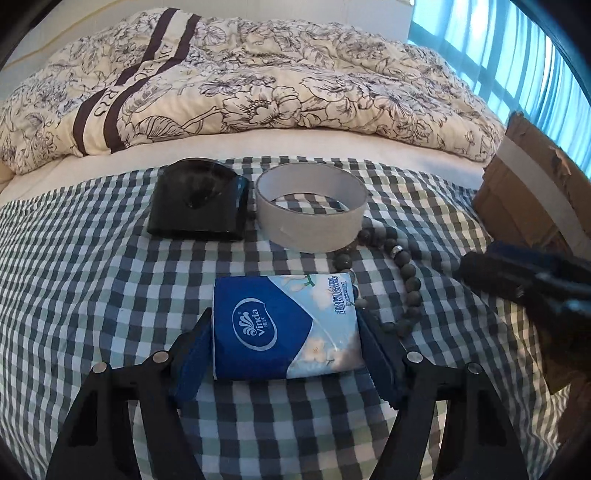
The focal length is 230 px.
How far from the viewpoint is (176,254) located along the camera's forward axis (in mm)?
148

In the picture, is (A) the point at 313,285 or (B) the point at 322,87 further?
(B) the point at 322,87

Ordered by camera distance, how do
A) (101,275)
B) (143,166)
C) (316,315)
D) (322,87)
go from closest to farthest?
(316,315) < (101,275) < (143,166) < (322,87)

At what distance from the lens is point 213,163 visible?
139mm

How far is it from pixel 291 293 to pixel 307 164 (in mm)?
120

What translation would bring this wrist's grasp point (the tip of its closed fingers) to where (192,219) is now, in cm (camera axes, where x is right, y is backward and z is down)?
(-6.2, -1.2, -5.8)

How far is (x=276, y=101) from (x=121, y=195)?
0.760 ft

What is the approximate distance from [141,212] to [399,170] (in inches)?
10.58

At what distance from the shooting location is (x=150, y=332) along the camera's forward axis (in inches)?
4.30

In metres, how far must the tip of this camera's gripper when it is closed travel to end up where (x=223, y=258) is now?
0.056

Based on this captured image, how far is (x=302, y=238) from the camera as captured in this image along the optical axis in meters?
0.141

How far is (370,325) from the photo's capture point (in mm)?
98

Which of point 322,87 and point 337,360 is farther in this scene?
point 322,87

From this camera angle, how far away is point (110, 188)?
0.623 ft

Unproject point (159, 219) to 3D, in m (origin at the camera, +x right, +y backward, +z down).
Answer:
(-0.089, -0.140, -0.023)

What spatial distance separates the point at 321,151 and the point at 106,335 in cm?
28.4

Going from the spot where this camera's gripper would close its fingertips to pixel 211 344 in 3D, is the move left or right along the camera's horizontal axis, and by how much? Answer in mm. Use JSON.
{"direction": "left", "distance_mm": 34}

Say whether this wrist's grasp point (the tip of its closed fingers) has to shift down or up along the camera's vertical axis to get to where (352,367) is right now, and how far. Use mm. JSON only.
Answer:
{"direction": "down", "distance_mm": 20}

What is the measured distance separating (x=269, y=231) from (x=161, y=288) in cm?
8.1

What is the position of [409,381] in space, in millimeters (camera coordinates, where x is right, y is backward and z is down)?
(44, -63, 46)

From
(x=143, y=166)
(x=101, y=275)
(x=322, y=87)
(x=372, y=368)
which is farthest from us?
(x=322, y=87)

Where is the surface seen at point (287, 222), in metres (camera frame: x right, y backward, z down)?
(0.001, -0.137, -0.018)

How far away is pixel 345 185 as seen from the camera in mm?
177

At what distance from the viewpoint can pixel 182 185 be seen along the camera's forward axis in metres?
0.140

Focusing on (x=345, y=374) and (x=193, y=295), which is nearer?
(x=345, y=374)

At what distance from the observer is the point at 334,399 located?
0.317 feet

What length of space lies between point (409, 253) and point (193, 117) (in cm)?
31.7
